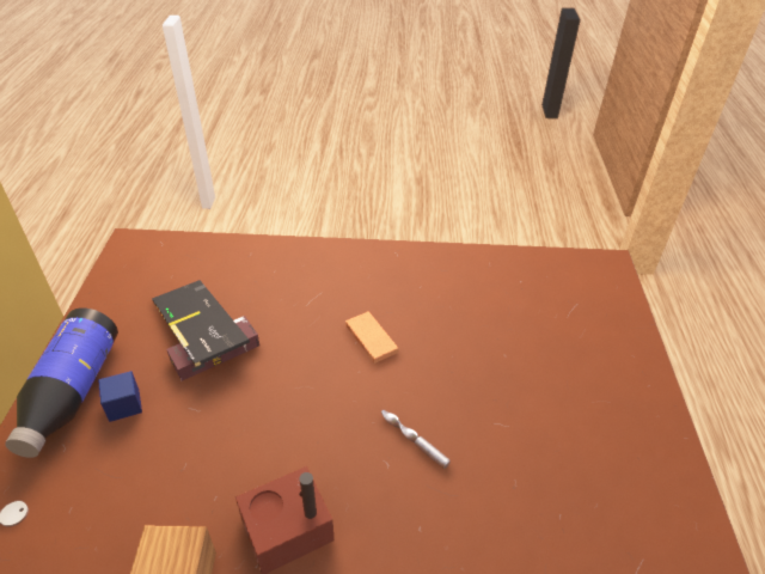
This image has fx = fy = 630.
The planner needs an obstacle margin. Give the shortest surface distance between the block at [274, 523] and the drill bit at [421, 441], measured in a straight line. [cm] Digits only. 10.3
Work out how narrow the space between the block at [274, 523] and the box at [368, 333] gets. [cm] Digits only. 16.3
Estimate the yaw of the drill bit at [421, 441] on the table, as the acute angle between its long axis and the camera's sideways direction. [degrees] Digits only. 45
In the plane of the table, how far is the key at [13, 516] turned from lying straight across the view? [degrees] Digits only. 37
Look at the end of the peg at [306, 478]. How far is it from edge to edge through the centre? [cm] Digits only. 1.1
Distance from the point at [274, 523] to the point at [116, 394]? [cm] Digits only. 22.2
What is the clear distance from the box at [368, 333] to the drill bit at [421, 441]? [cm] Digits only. 6.7
